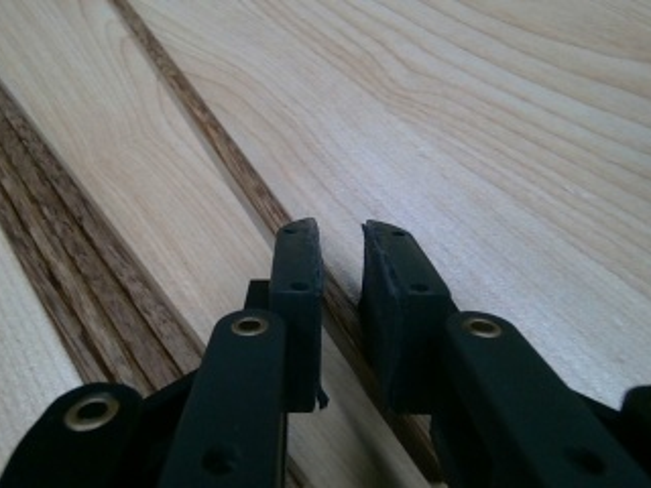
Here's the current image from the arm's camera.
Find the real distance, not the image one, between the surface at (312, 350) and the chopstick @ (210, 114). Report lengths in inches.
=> 4.1 in.
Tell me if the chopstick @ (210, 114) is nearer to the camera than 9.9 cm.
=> No.
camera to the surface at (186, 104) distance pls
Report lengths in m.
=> 0.152 m.
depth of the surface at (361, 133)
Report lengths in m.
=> 0.140 m.
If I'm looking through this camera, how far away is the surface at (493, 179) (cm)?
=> 12.8 cm.
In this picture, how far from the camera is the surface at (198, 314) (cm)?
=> 11.5 cm.
